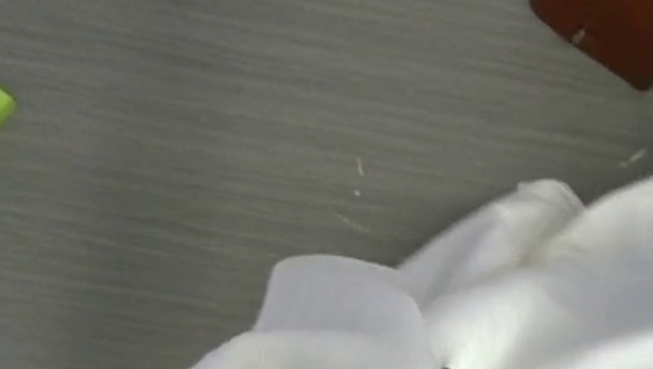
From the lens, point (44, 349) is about 0.472 m away.
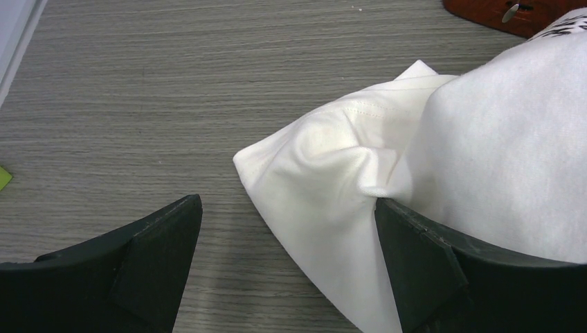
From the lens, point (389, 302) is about 0.143 m away.
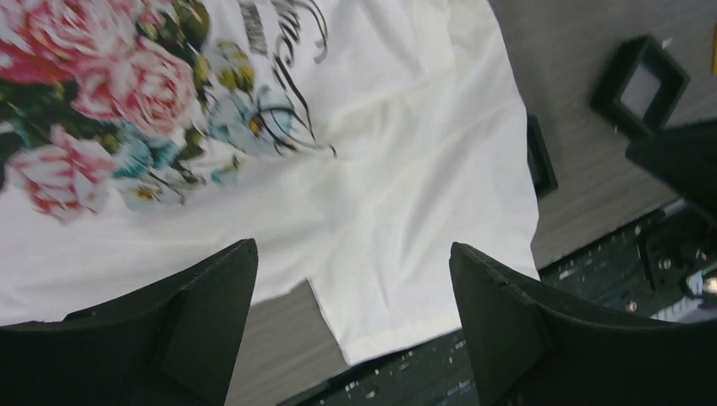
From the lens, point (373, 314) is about 0.307 m away.
